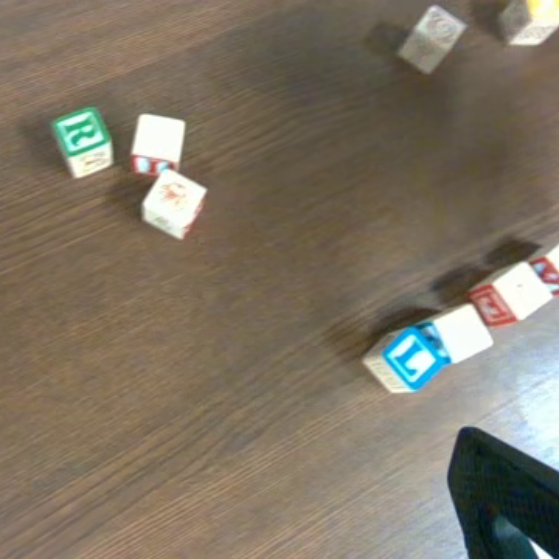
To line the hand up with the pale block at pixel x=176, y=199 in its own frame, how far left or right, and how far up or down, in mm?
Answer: 19 millimeters left / 24 millimeters down
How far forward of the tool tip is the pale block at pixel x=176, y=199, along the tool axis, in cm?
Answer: 24.3 centimeters
